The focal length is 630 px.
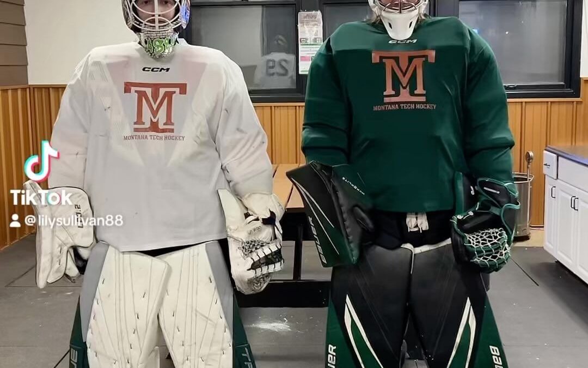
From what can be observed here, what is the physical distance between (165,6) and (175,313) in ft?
2.67

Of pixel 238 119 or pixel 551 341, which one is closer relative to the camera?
pixel 238 119

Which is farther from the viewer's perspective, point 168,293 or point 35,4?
point 35,4

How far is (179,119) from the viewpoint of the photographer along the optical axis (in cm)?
168

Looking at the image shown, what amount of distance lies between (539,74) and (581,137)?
586 mm

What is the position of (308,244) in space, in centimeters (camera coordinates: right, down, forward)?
(11, 45, 477)

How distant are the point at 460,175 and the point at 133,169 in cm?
87

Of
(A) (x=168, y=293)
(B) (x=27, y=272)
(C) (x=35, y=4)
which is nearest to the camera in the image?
(A) (x=168, y=293)

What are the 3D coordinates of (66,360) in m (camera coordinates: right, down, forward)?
(-1.01, 0.78, 2.81)

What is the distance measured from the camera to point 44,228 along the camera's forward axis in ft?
5.59

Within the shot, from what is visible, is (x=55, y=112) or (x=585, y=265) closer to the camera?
(x=585, y=265)

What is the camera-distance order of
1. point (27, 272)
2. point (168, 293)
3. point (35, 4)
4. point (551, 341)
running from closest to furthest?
point (168, 293)
point (551, 341)
point (27, 272)
point (35, 4)

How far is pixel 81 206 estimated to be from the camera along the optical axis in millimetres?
1695

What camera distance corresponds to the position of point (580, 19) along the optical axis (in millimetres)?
4766

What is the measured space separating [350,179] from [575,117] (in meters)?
3.77

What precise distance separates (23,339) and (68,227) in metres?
1.61

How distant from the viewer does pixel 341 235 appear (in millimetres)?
1692

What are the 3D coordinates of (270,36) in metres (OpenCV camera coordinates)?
(-0.18, -1.18, 5.05)

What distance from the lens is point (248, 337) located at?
306cm

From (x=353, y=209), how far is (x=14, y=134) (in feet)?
12.7

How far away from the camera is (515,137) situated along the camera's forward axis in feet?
16.1

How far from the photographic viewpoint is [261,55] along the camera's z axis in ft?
16.7

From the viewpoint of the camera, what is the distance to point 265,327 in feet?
10.4
